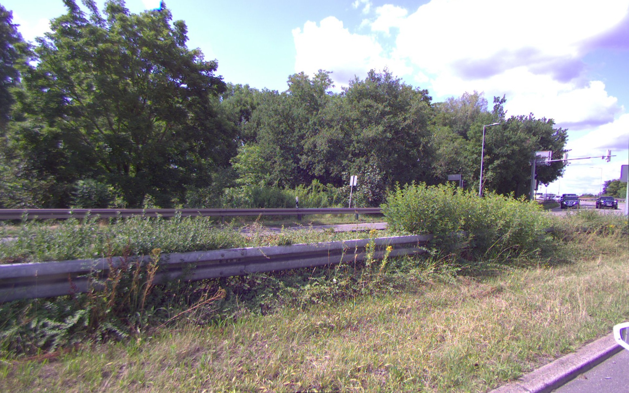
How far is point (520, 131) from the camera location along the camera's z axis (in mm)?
41003

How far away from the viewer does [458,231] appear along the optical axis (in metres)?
5.63

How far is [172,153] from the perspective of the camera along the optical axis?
15.9 metres

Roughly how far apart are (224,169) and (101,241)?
106ft

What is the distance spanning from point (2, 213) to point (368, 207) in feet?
53.2

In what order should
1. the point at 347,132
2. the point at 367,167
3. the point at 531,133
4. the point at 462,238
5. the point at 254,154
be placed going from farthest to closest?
the point at 531,133
the point at 254,154
the point at 347,132
the point at 367,167
the point at 462,238

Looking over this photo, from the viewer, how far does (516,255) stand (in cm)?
588

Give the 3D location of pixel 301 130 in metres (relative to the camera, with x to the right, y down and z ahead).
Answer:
(-1.29, -5.57, 27.51)

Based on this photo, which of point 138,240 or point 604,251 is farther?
point 604,251

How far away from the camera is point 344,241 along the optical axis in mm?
4293

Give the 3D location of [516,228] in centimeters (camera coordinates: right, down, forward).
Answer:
(385, 54, 622)

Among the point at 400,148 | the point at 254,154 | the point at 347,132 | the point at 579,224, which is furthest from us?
the point at 254,154

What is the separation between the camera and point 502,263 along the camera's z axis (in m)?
5.51

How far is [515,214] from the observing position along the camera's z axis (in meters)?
5.84

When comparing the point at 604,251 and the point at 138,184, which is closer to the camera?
the point at 604,251

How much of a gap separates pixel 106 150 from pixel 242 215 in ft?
21.6

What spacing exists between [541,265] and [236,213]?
1193 cm

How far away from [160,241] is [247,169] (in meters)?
27.5

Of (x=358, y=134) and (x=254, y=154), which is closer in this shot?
(x=358, y=134)

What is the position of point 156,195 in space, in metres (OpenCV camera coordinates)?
(-7.57, -0.18, 15.20)

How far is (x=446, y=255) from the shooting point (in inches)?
204

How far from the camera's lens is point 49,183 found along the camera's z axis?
13067 millimetres

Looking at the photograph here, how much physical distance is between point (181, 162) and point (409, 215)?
14.2m
